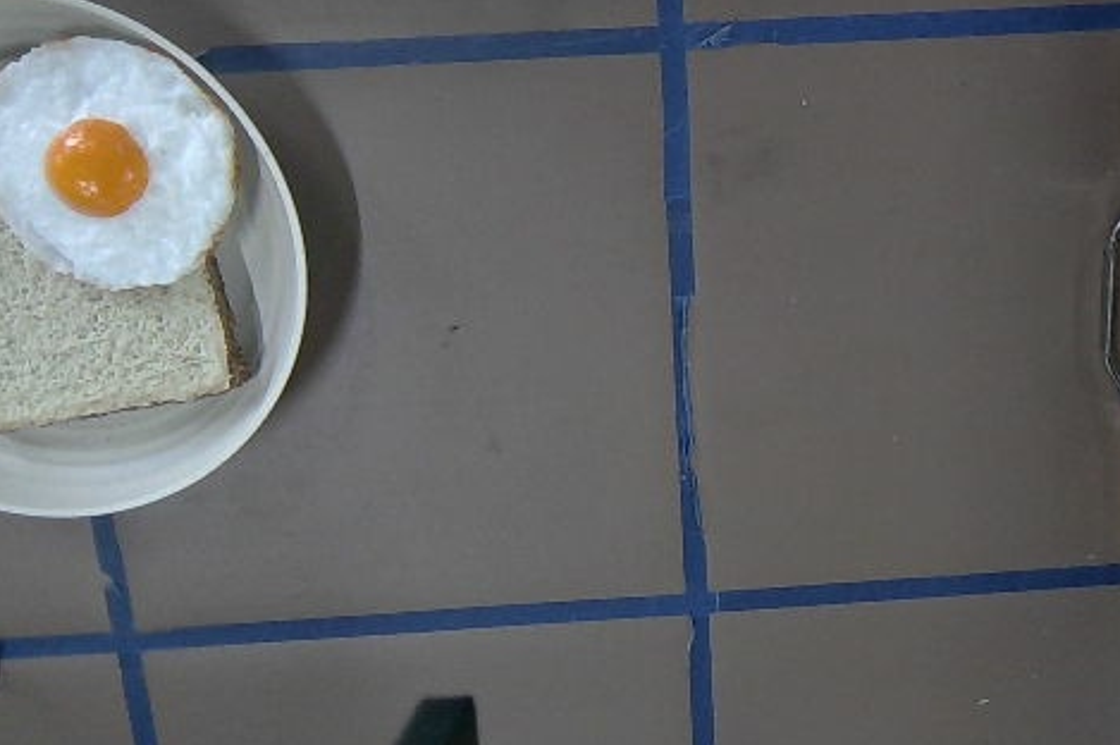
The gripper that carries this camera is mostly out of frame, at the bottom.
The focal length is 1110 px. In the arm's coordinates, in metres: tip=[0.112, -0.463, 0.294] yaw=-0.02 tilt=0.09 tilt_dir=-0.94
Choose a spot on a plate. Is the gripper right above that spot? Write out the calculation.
Plate: pixel (125, 459)
Going straight down, the gripper lands at: (718, 328)
Offset right in the picture ≈ -0.236 m
Offset up in the picture ≈ -0.043 m
Picture right, in the arm's axes = (cos(yaw), sin(yaw)) = (cos(-0.02), sin(-0.02)) = (1.000, -0.020)
Picture up, in the arm's axes = (-sin(yaw), cos(yaw)) = (0.020, 1.000)
Move = offset right × picture right + offset up × picture up = -0.236 × (1.000, -0.020) + (-0.043) × (0.020, 1.000) = (-0.237, -0.038) m
Goal = tip + move = (0.112, -0.463) + (-0.237, -0.038) = (-0.125, -0.501) m
Length of the move = √((-0.237)² + (-0.038)²) = 0.240 m
Lined up (within 0.02 m)? 0.240 ≥ 0.02, so no
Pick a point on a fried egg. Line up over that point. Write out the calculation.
Fried egg: pixel (103, 149)
Going straight down, the gripper lands at: (718, 328)
Offset right in the picture ≈ -0.219 m
Offset up in the picture ≈ 0.079 m
Picture right, in the arm's axes = (cos(yaw), sin(yaw)) = (cos(-0.02), sin(-0.02)) = (1.000, -0.020)
Picture up, in the arm's axes = (-sin(yaw), cos(yaw)) = (0.020, 1.000)
Move = offset right × picture right + offset up × picture up = -0.219 × (1.000, -0.020) + 0.079 × (0.020, 1.000) = (-0.217, 0.083) m
Goal = tip + move = (0.112, -0.463) + (-0.217, 0.083) = (-0.105, -0.380) m
Length of the move = √((-0.217)² + 0.083²) = 0.232 m
Already lined up (within 0.02 m)? 0.232 ≥ 0.02, so no
